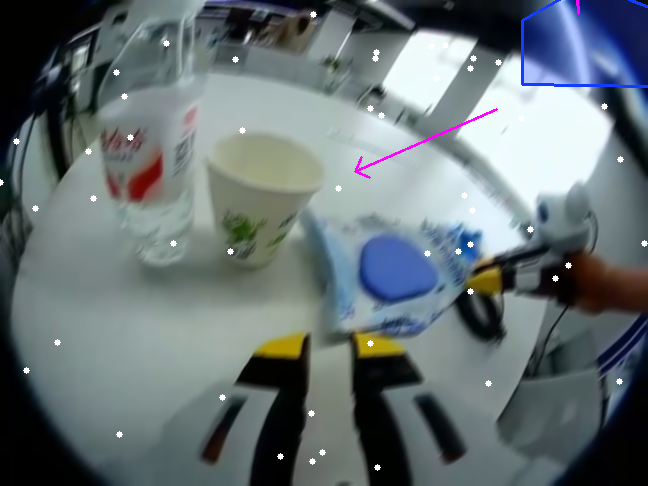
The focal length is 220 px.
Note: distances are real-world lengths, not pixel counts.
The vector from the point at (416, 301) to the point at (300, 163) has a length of 168 millimeters.
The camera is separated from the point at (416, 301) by 200 millimeters.
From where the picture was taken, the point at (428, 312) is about 198 millimeters away.
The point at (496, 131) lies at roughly 1815 millimeters from the camera.
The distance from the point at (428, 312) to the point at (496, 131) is 2966 millimeters.
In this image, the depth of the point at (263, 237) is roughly 127 millimeters.
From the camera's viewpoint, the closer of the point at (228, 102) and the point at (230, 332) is the point at (230, 332).
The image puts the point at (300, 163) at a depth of 139 millimeters.
